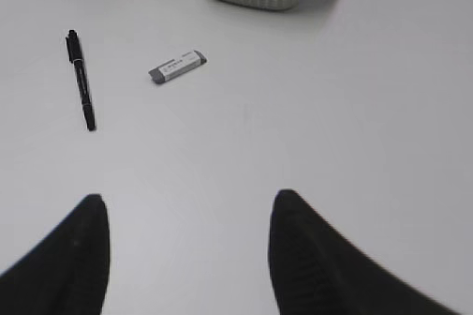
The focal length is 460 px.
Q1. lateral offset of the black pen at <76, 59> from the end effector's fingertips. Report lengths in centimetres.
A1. left 11.4

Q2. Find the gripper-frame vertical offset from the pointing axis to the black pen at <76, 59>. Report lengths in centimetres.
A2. down 5.8

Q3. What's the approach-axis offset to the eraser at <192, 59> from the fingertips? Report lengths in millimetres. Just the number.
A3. 366

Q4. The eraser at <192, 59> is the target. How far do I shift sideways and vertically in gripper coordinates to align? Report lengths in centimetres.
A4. right 0.8, then down 5.6

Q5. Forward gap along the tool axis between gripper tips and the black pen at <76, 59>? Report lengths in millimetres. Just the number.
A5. 376

